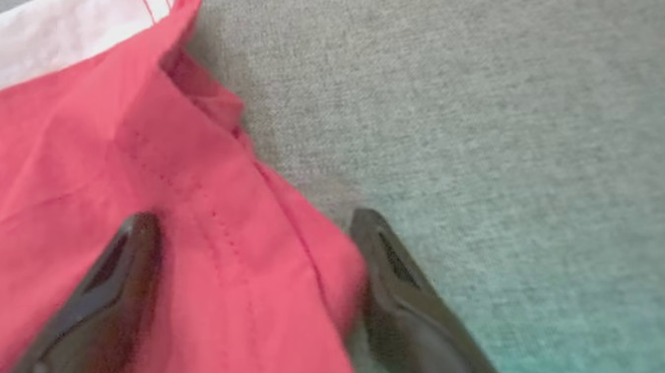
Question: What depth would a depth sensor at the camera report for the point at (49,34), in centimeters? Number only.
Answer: 14.1

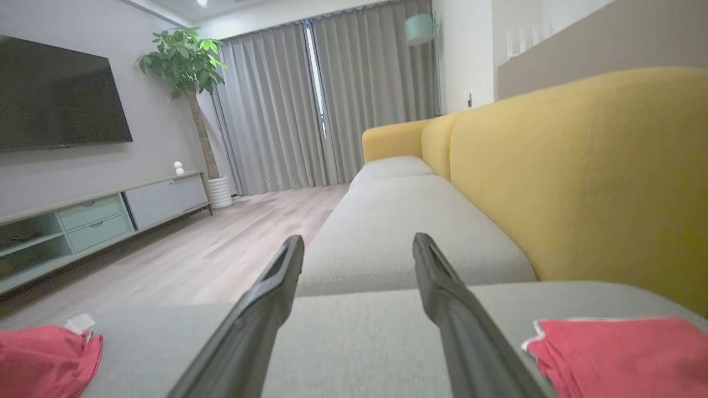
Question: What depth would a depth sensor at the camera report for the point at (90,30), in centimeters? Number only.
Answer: 216.1

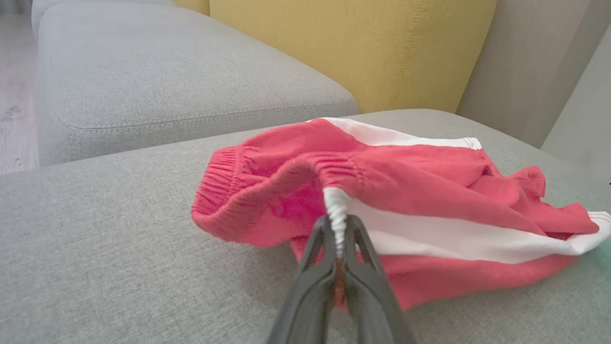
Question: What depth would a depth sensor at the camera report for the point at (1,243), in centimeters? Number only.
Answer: 18.5

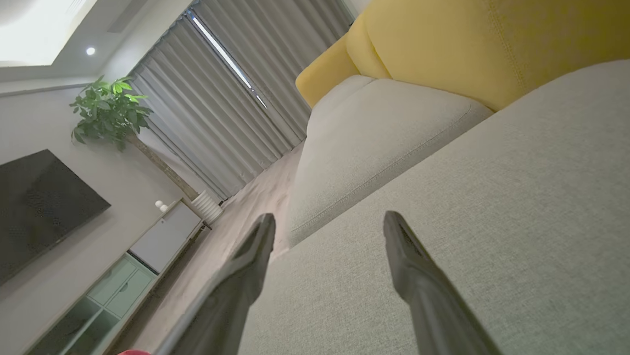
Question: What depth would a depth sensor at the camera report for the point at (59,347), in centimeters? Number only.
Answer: 161.6

